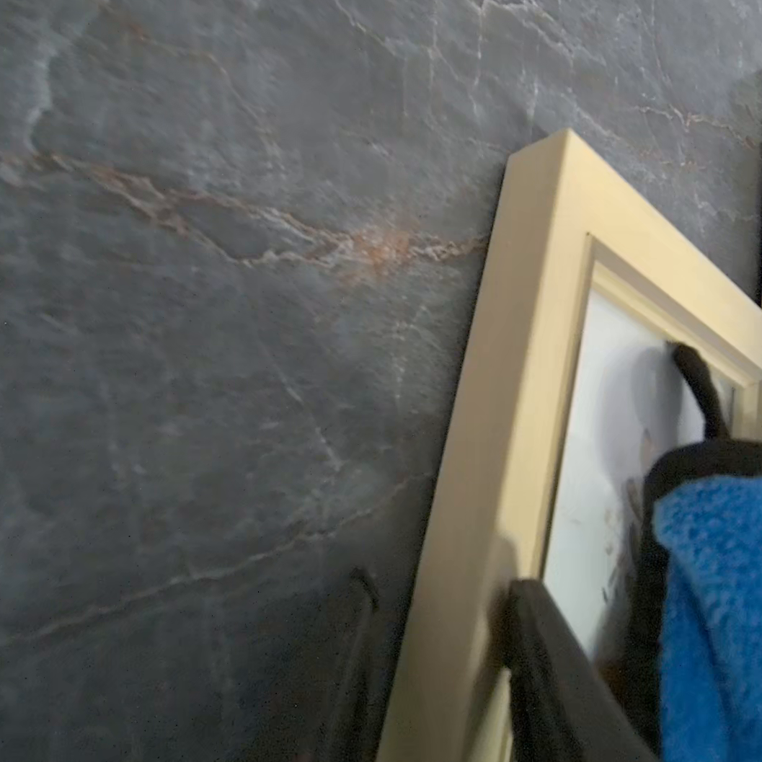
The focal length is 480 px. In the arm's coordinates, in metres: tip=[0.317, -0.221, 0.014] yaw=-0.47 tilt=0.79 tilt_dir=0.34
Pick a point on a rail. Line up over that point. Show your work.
Rail: at (484, 432)
Where the gripper would land: (412, 602)
Gap right in the picture ≈ 0.015 m
Gap up in the picture ≈ 0.031 m
Picture right, in the arm's axes = (cos(yaw), sin(yaw)) = (cos(-0.47), sin(-0.47)) = (0.892, -0.453)
Picture up, in the arm's axes = (-sin(yaw), cos(yaw)) = (0.453, 0.892)
Move = gap right × picture right + gap up × picture up = 0.015 × (0.892, -0.453) + 0.031 × (0.453, 0.892) = (0.027, 0.021) m
New position = tip + move = (0.317, -0.221) + (0.027, 0.021) = (0.344, -0.200) m
Distance to move = √(0.027² + 0.021²) = 0.034 m
Lined up before the move (within 0.02 m)? 0.034 ≥ 0.02, so no
